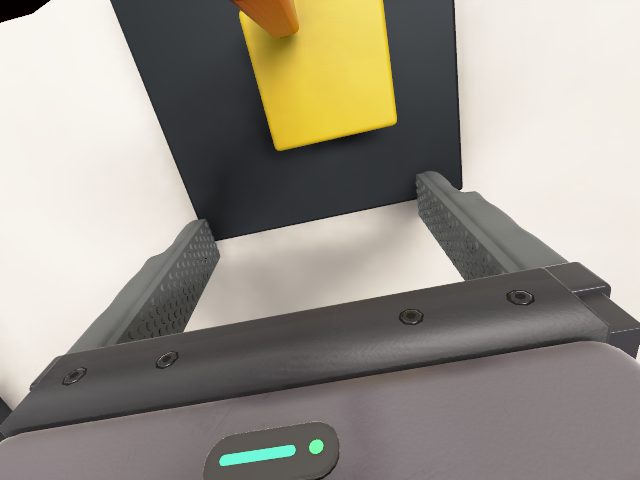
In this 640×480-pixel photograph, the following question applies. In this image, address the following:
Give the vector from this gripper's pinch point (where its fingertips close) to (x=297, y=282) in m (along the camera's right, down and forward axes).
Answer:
(-0.011, 0.039, 0.035)

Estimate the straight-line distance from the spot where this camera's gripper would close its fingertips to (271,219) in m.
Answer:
0.02

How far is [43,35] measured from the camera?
16.1 centimetres

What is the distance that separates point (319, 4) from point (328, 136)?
44mm

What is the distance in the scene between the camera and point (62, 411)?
0.214 feet

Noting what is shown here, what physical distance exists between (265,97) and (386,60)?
0.05m

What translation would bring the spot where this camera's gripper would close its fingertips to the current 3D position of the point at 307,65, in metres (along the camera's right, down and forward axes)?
(-0.001, -0.052, -0.058)

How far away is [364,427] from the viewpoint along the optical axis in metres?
0.05

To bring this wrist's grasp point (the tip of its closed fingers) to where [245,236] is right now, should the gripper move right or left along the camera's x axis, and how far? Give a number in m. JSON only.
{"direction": "left", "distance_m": 0.040}

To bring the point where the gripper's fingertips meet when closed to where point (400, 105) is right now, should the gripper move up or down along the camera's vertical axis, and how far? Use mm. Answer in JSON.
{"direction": "up", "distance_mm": 50}

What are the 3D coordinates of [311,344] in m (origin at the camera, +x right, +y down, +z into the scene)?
(-0.002, 0.020, 0.067)

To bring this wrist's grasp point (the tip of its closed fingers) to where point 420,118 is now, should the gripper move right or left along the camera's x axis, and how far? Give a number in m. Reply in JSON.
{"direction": "right", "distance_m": 0.051}

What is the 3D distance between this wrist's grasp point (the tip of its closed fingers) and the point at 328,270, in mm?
45

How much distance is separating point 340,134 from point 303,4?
0.04 meters

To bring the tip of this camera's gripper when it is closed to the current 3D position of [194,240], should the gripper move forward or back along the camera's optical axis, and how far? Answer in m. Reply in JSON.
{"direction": "back", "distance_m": 0.020}

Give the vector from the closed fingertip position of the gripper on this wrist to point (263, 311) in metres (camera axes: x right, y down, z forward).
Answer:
(-0.034, 0.059, 0.044)

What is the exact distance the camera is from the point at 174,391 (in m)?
0.06

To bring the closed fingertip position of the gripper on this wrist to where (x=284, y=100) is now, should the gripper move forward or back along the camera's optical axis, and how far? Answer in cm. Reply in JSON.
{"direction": "back", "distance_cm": 5.3}

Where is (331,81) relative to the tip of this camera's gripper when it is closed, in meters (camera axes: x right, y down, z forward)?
(0.008, -0.047, -0.056)

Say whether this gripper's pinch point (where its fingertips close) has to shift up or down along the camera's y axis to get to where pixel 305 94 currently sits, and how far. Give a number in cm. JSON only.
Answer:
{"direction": "up", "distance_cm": 4.3}
